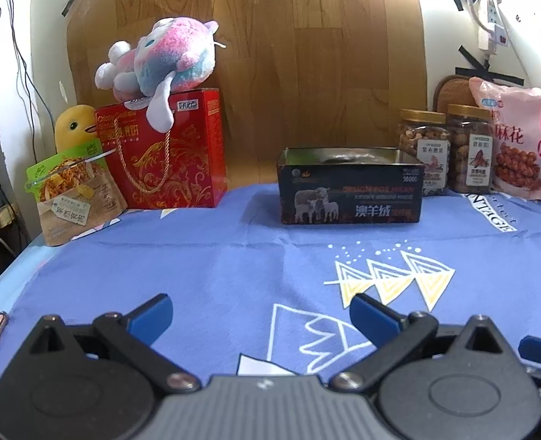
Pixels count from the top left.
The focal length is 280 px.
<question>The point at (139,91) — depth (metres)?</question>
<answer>Approx. 0.381 metres.</answer>
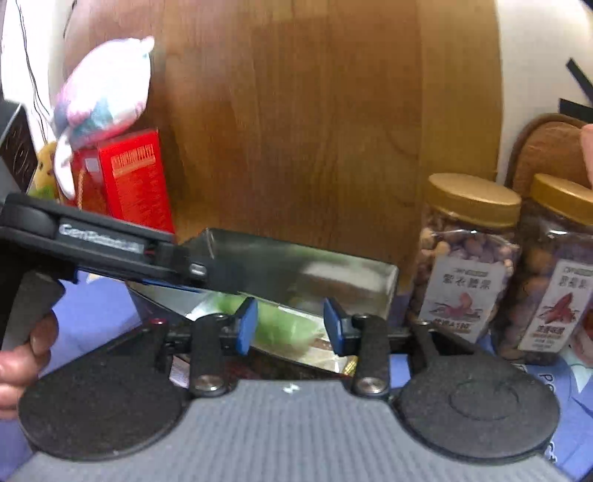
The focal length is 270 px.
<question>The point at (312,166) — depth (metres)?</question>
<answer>Approx. 0.303 metres.</answer>
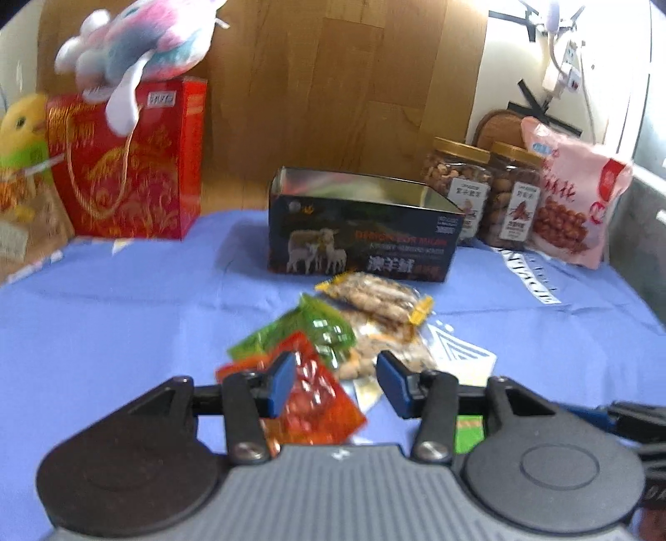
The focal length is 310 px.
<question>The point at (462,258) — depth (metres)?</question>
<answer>Approx. 0.402 metres.</answer>
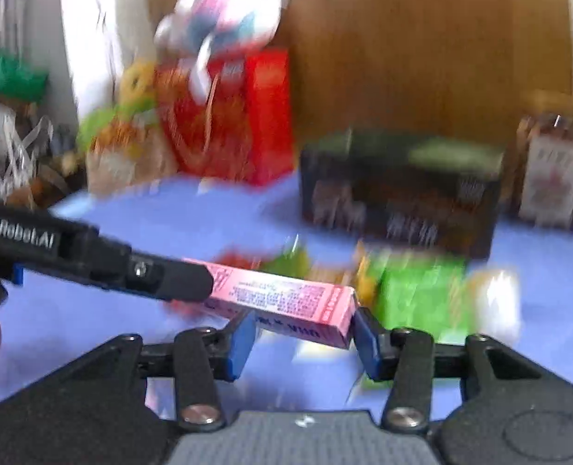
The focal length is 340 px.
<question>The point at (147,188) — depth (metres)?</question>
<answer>Approx. 0.531 metres.</answer>
